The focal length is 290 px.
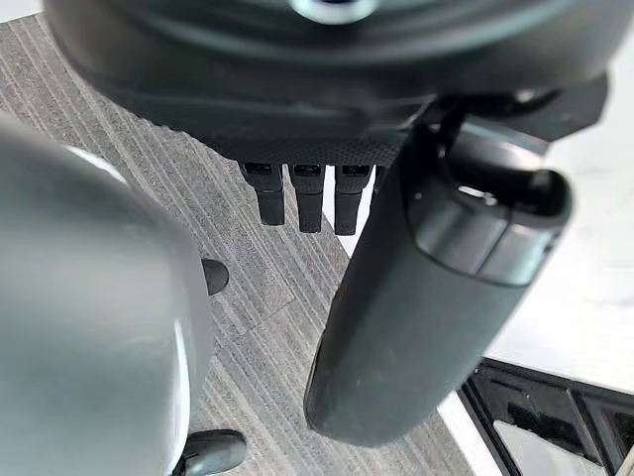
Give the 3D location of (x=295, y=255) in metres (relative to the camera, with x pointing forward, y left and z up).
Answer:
(0.620, 0.074, -0.006)

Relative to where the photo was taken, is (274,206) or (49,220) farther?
(274,206)

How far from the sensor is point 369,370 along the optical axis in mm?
65

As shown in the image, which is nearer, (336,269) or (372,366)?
(372,366)

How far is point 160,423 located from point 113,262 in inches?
2.46

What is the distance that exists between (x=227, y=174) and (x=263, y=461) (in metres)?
0.56

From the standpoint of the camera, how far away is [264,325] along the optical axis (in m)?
0.58

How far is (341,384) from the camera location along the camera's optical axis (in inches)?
2.75

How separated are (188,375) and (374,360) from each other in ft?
0.31

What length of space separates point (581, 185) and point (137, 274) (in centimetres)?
30.6

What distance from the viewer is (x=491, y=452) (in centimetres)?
60.7

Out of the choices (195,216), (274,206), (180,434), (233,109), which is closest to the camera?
(233,109)

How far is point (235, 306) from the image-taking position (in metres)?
0.57

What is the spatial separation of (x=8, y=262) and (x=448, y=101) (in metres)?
0.12

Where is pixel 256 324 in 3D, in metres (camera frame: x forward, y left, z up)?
(0.576, 0.146, -0.142)

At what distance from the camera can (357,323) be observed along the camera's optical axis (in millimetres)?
62

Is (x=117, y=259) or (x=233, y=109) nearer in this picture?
(x=233, y=109)

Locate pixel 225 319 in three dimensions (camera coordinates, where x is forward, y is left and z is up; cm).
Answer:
(55.8, 20.0, -12.8)

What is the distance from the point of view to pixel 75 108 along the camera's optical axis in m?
0.51

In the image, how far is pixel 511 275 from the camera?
50 mm

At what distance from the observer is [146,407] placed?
0.247 feet

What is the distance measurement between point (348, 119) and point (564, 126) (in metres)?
0.04

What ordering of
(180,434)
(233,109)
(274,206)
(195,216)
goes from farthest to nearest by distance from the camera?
(195,216) → (274,206) → (180,434) → (233,109)
